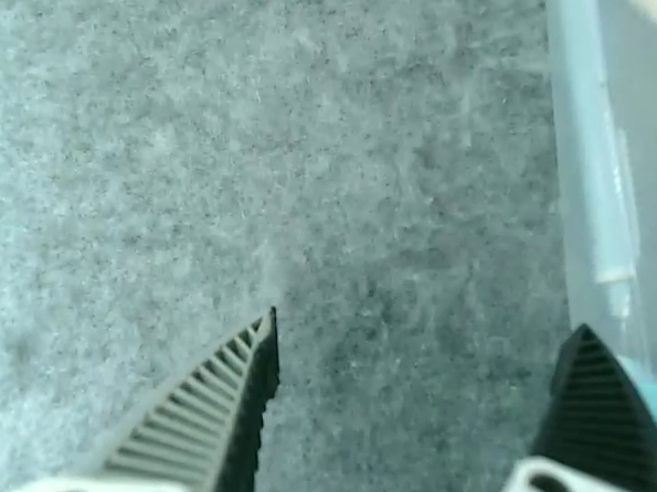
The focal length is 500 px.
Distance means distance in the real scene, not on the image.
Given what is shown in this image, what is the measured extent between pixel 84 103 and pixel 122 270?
65 mm

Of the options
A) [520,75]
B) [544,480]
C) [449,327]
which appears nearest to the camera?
[544,480]

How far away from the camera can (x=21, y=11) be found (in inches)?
7.58

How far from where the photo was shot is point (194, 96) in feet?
0.579

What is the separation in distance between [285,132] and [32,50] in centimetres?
10.3

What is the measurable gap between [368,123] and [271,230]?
4.9cm

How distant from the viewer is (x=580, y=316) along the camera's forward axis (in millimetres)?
145

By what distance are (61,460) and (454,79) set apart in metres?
0.171

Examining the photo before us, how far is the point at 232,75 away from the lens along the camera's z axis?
0.177 metres

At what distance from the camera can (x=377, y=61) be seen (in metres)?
0.174

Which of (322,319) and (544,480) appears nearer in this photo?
(544,480)

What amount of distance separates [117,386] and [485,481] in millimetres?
110

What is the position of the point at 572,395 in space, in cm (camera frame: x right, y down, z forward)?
(4.5, 2.8, 9.2)

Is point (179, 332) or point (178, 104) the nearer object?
point (179, 332)

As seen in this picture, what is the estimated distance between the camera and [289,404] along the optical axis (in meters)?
0.145

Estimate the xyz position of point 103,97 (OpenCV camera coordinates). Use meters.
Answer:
(-0.080, -0.053, 0.179)

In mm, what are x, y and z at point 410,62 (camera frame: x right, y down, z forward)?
(28, -63, 173)

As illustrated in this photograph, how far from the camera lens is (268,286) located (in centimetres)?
15.5

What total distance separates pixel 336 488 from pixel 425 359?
0.144ft

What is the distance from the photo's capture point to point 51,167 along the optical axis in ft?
0.567

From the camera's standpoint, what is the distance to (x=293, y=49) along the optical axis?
178 millimetres

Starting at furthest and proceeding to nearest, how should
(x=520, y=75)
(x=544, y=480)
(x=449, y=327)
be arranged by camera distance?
(x=520, y=75) > (x=449, y=327) > (x=544, y=480)

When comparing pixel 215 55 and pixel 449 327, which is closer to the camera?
pixel 449 327
